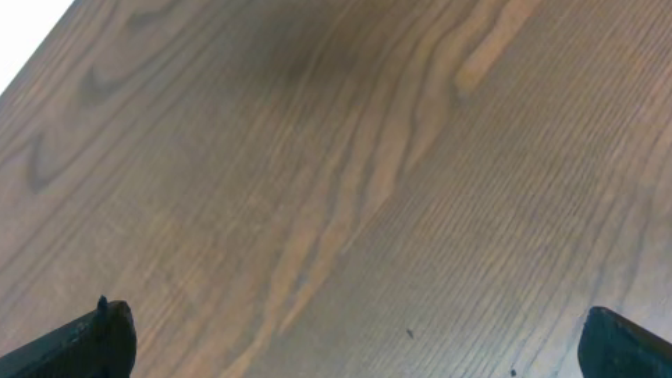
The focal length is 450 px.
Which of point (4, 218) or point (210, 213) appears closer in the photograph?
point (210, 213)

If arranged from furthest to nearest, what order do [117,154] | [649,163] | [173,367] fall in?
[117,154] → [173,367] → [649,163]

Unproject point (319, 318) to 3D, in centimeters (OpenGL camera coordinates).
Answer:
(-1.2, -9.6, -33.7)

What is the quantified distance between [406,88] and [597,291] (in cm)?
19.5

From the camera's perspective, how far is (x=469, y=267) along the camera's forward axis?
31.6 centimetres

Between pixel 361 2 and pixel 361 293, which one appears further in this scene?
pixel 361 2

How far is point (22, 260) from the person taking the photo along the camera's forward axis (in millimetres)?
406

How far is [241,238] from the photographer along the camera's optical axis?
36.0 cm

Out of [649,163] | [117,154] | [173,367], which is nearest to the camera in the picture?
[649,163]

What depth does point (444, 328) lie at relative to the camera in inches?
12.41

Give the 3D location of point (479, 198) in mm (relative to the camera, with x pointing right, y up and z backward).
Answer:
(103, -6, -320)

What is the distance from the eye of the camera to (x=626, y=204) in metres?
0.296

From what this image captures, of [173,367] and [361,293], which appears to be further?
[173,367]

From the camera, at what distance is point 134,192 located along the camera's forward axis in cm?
38.8

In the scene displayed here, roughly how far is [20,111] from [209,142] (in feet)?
0.653

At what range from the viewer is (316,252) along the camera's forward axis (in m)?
0.344

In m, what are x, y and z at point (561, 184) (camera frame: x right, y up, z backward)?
(0.157, 0.003, -0.307)

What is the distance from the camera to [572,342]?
295 mm

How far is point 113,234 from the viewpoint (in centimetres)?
38.8

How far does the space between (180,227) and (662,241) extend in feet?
1.160

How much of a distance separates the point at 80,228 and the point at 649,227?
441mm

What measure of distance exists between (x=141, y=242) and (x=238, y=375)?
0.135 metres

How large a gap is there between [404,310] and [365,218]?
0.072m
